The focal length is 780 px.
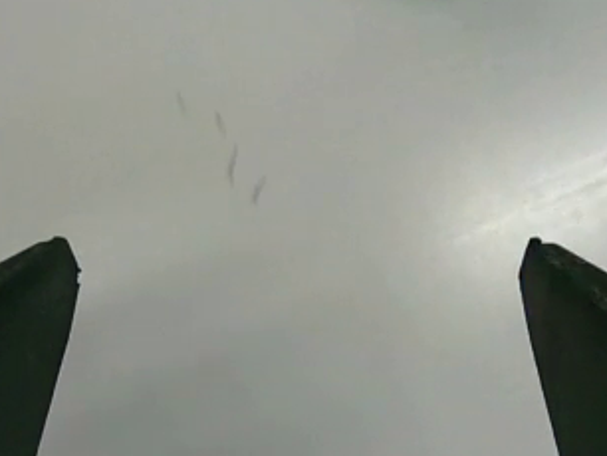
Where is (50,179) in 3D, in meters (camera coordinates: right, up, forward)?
(-0.122, 0.024, 0.378)

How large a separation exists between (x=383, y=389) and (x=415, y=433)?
24 mm

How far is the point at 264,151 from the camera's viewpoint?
37.0cm

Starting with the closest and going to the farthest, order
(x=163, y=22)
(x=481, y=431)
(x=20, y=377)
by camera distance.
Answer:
1. (x=20, y=377)
2. (x=481, y=431)
3. (x=163, y=22)

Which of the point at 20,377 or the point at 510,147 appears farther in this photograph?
the point at 510,147

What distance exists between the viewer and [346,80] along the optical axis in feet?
1.208

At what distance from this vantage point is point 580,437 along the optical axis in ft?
0.385

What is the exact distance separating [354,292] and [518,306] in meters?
0.075

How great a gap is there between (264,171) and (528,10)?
148 mm

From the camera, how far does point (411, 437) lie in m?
0.357

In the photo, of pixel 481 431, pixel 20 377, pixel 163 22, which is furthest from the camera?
pixel 163 22

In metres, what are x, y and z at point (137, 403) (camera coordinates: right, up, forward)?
(-0.076, -0.080, 0.368)

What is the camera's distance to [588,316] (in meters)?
0.111

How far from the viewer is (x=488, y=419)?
355mm

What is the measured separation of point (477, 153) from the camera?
36.1cm

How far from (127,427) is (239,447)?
5.2 centimetres

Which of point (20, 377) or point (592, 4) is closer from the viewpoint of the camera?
point (20, 377)

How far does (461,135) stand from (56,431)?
233 millimetres

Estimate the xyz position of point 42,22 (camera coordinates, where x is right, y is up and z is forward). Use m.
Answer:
(-0.130, 0.102, 0.383)

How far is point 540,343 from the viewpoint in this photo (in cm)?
13.8

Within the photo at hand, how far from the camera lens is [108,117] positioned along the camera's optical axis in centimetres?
37.7

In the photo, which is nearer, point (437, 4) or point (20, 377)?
point (20, 377)

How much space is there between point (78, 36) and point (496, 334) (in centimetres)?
24.6
